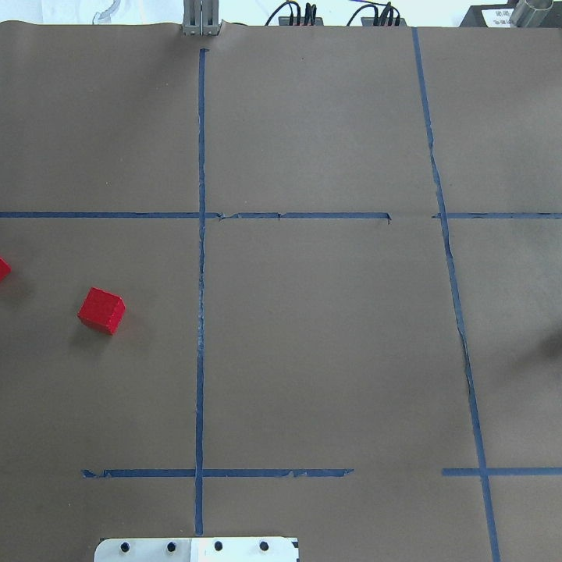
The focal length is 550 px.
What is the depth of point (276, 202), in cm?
90.6
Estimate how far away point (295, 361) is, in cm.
81.5
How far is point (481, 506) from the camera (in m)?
0.74
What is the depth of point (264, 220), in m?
0.90
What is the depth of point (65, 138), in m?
0.95
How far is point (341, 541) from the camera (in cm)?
73.0
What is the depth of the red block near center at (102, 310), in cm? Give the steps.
Opposite edges: (83, 300), (120, 319)
Actual size: about 6.2 cm
Size in pixels = sqrt((120 - 83)^2 + (319 - 300)^2) = 42 px
Depth = focal length * actual size / size in pixels = 550 * 6.2 / 42 = 81.2 cm
